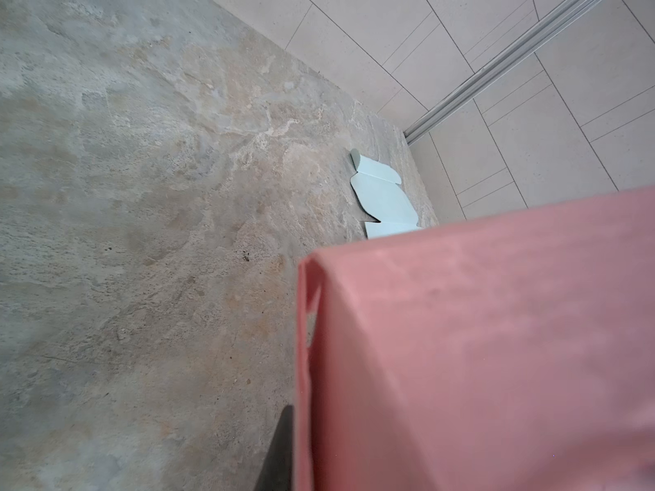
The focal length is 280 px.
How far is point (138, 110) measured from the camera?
0.827 feet

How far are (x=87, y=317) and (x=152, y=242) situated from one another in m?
0.07

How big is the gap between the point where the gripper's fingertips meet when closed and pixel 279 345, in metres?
0.18

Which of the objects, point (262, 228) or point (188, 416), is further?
point (262, 228)

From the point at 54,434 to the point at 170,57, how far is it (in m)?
0.34

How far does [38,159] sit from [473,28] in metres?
0.78

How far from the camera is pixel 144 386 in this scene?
0.17 meters

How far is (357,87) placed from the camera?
0.67 m

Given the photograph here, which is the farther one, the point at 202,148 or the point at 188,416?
the point at 202,148

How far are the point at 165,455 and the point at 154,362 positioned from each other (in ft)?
0.19

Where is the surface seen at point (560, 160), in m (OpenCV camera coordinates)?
(0.501, -0.169, 0.654)

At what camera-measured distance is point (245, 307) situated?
251 millimetres

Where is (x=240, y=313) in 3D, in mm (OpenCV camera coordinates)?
(-81, 59, 246)

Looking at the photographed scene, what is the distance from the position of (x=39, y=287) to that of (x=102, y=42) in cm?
23.0

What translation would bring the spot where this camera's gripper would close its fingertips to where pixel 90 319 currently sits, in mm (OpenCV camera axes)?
(-148, -10, 76)

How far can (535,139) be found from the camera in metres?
0.69

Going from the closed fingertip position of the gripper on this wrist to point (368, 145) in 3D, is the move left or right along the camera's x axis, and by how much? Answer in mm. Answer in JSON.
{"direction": "right", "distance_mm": 93}

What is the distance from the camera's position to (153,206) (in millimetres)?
226

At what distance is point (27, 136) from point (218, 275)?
16.3 centimetres

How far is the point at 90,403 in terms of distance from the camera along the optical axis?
15.1cm

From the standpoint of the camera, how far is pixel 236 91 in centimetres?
36.7

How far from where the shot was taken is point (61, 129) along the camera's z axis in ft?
0.65

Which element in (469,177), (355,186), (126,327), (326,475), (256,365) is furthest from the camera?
(469,177)

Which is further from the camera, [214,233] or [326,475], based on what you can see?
[214,233]

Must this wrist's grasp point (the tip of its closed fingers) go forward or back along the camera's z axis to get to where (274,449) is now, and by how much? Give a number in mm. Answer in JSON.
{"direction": "back", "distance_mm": 22}

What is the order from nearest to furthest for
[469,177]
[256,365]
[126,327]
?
[126,327], [256,365], [469,177]

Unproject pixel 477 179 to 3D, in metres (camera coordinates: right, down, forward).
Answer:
(0.384, -0.157, 0.758)
